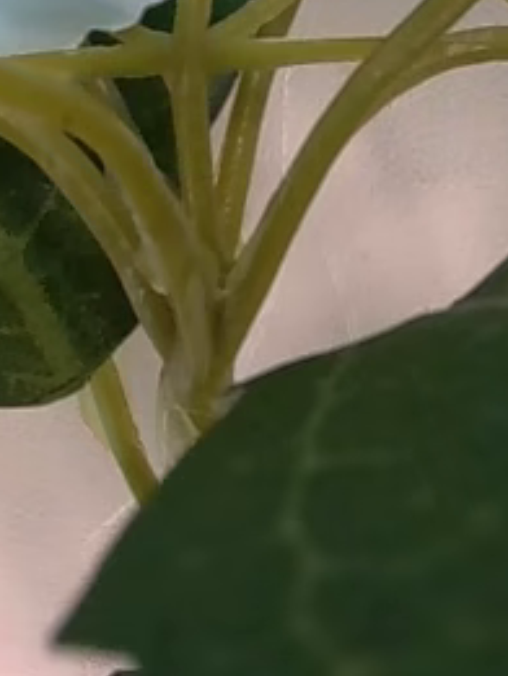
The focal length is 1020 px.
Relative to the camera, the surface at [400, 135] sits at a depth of 10.5 centimetres.
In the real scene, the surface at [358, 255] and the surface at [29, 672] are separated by 6.4 centimetres, point to point.
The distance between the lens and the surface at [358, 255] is 10.9 centimetres.
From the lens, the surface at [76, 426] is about 11.7 centimetres away.
